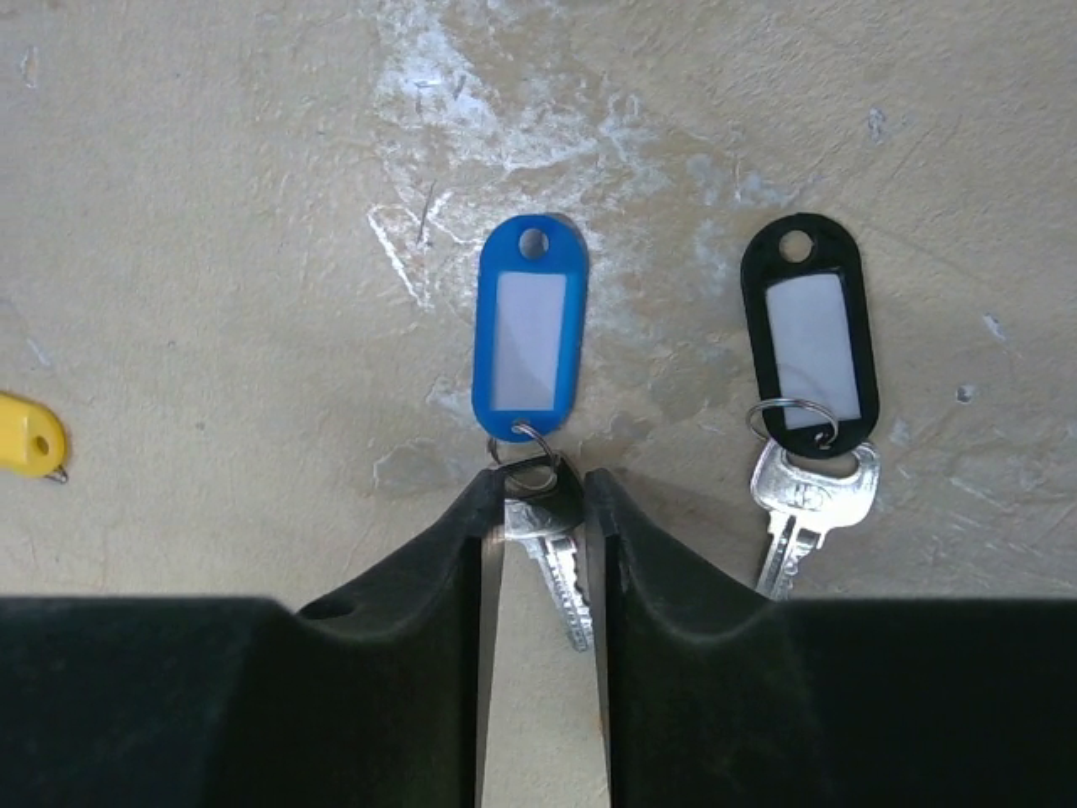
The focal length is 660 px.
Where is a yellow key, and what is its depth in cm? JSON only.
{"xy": [26, 435], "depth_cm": 18.9}
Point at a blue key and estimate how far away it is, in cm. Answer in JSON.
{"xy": [532, 337], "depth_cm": 14.5}
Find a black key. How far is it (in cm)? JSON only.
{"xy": [811, 345], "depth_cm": 12.9}
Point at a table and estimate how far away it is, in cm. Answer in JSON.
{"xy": [202, 202], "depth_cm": 15.7}
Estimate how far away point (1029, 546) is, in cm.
13.3
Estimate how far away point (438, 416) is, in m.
0.16
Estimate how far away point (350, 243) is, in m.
0.15
